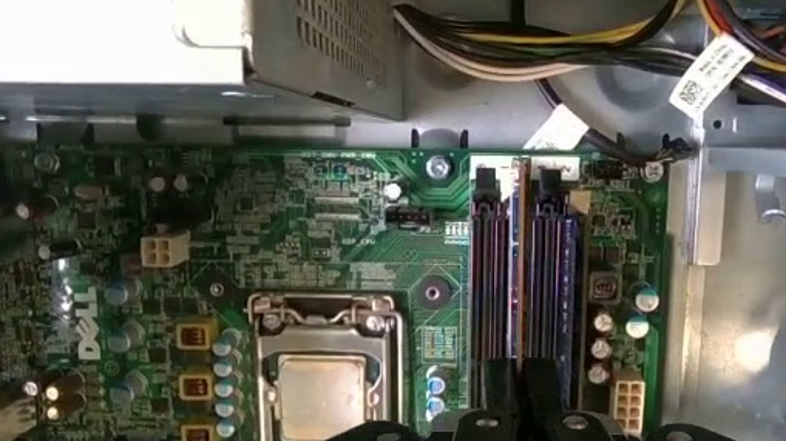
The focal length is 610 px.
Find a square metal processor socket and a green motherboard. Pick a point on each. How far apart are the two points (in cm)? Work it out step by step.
Square metal processor socket: at (321, 387), depth ≈ 21.1 cm
Green motherboard: at (147, 267), depth ≈ 21.0 cm
Difference in the image plane ≈ 7.3 cm
Depth difference = 21.1 − 21.0 = 0.1 cm
Total distance = √(difference in the image plane² + depth difference²) = √(7.3² + 0.1²) = 7.3 cm
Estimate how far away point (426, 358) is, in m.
0.215
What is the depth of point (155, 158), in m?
0.206
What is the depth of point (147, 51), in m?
0.063
